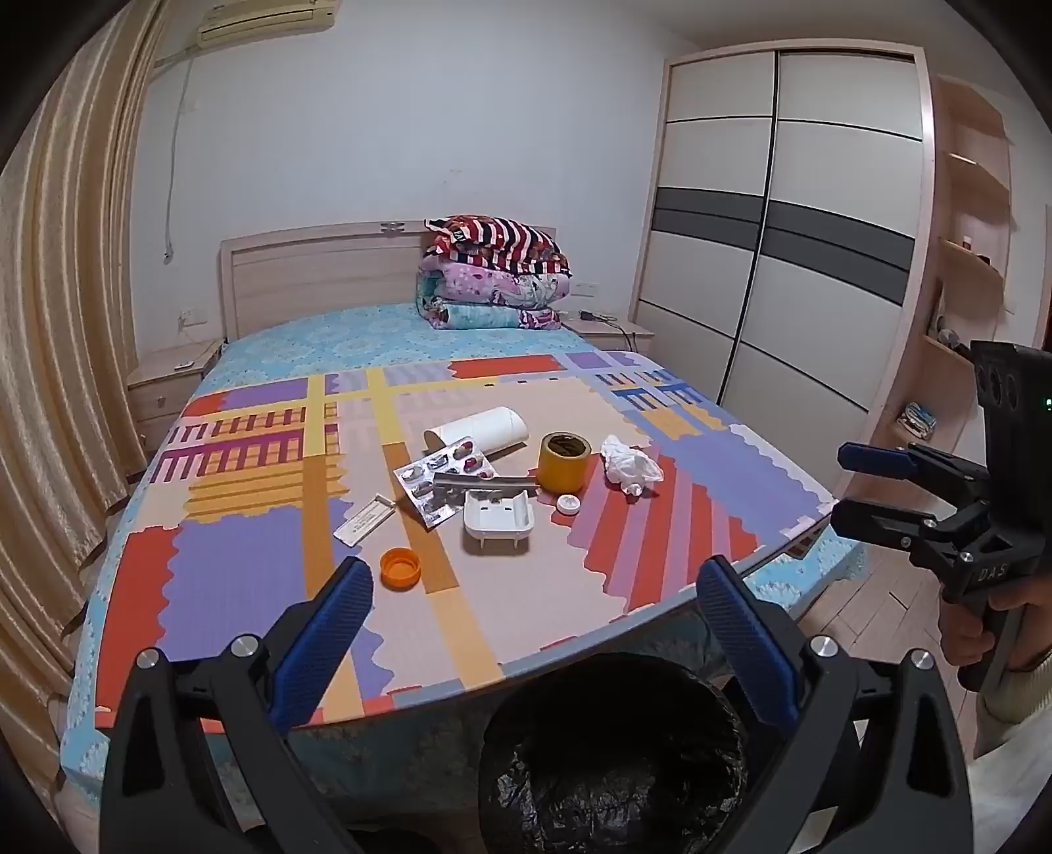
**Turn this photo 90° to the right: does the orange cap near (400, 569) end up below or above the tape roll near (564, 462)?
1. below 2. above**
2

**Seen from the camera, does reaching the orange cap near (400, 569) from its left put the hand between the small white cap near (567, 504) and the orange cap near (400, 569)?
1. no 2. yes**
1

